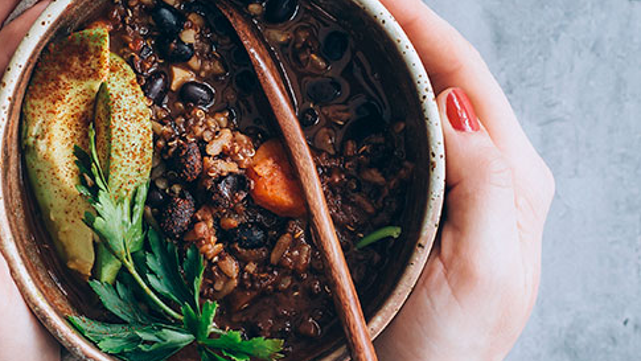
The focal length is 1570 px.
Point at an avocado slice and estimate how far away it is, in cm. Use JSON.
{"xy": [61, 135], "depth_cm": 49.4}
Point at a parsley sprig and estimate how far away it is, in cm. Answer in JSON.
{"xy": [156, 290], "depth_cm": 49.5}
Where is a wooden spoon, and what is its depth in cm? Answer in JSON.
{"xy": [352, 329], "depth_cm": 47.6}
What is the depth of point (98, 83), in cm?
49.3
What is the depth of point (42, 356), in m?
0.520
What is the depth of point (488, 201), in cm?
51.5
